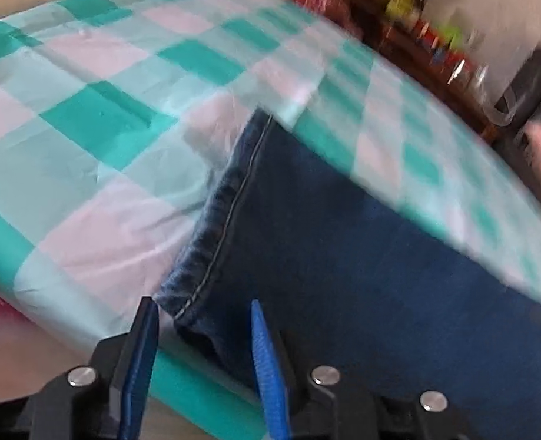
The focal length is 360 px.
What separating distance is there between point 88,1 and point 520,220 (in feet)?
2.016

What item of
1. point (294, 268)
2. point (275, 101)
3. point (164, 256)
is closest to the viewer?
point (164, 256)

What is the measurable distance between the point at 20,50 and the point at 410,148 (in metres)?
0.362

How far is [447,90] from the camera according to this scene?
1043 mm

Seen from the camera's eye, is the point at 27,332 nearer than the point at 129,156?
No

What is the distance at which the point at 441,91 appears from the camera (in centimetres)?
104.7

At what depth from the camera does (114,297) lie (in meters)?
0.122

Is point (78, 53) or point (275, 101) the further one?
point (275, 101)

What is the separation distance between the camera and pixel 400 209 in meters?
0.273

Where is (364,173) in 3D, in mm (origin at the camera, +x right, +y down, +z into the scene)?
(74, -35, 276)

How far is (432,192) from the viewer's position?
13.02 inches

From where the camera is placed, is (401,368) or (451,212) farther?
(451,212)

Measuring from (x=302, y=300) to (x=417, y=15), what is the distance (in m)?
1.388

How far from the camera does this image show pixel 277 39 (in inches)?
14.21

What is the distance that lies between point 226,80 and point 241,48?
2.91 inches

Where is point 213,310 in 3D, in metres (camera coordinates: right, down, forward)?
(-0.021, 0.034, 0.133)

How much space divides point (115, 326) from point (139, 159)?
0.084m

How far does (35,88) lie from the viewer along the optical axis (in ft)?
0.515

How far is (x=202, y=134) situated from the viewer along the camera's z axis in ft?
0.653

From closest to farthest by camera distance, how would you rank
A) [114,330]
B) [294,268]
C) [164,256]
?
[114,330]
[164,256]
[294,268]

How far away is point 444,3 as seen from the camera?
1196mm

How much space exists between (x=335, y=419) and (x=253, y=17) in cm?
41.8

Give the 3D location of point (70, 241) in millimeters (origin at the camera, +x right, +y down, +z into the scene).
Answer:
(-76, 8, 124)
